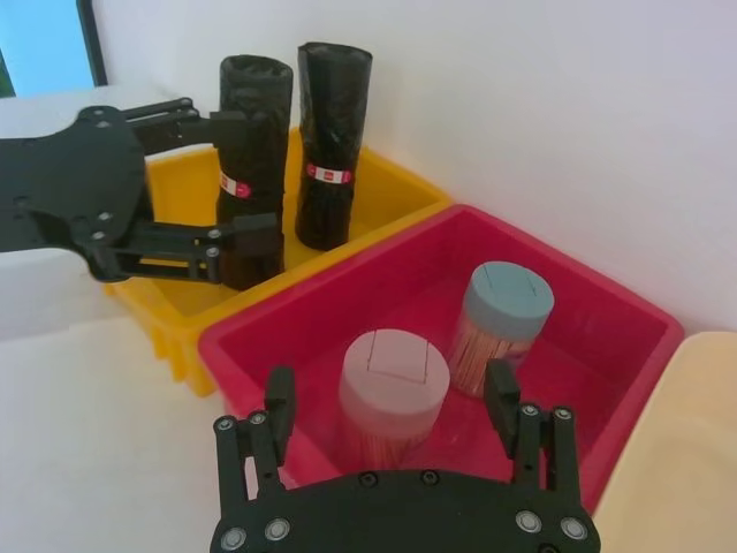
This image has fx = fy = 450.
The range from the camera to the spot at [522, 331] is 0.243 meters.
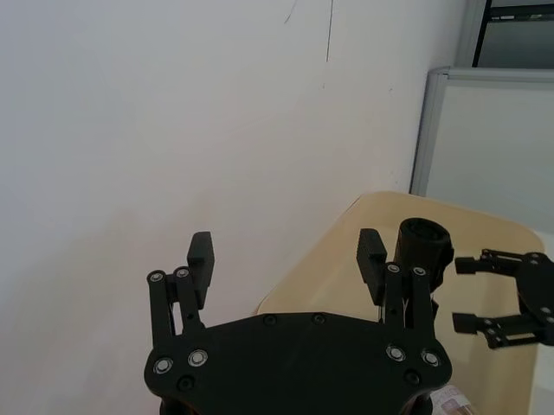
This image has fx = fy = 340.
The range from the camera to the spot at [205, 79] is 0.228 meters.
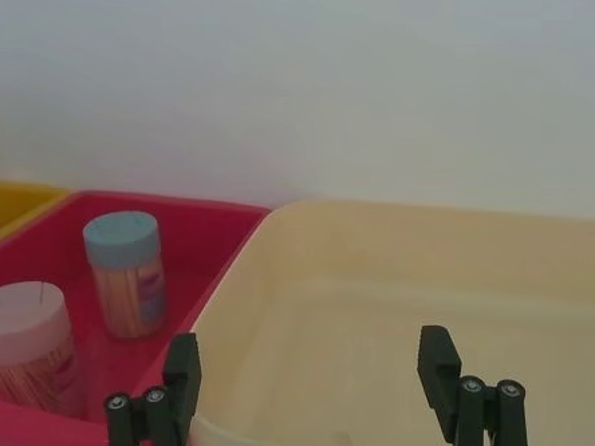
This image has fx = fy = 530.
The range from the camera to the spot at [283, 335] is 0.376 meters.
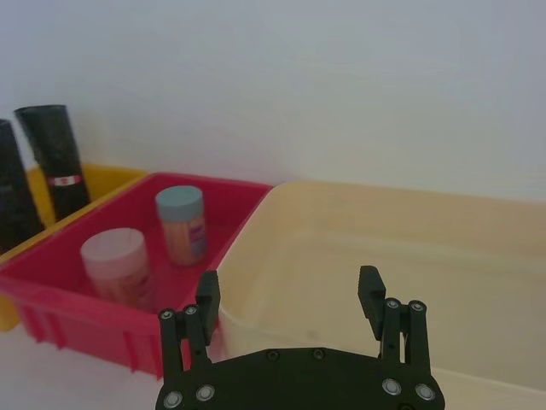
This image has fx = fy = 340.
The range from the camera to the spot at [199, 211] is 0.341 meters.
